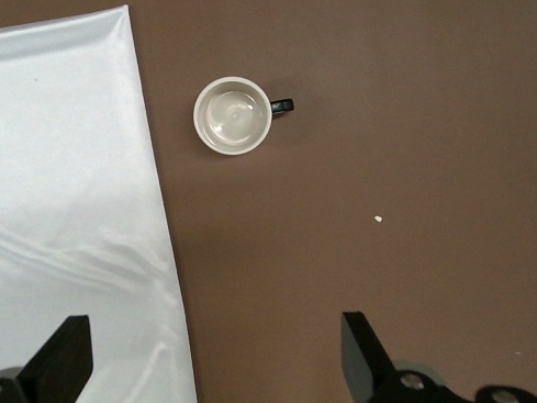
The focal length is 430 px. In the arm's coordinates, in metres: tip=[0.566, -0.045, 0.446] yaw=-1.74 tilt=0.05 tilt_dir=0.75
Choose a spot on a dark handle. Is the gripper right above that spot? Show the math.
Dark handle: pixel (282, 105)
Where the gripper would land: (246, 179)
Error right in the picture ≈ 0.048 m
Error up in the picture ≈ 0.100 m
Picture right, in the arm's axes = (cos(yaw), sin(yaw)) = (cos(-1.74), sin(-1.74)) = (-0.168, -0.986)
Picture up, in the arm's axes = (-sin(yaw), cos(yaw)) = (0.986, -0.168)
Move = error right × picture right + error up × picture up = 0.048 × (-0.168, -0.986) + 0.100 × (0.986, -0.168) = (0.091, -0.064) m
New position = tip + move = (0.566, -0.045) + (0.091, -0.064) = (0.657, -0.109) m
Distance to move = √(0.091² + (-0.064)²) = 0.111 m
Lined up (within 0.02 m)? 0.111 ≥ 0.02, so no
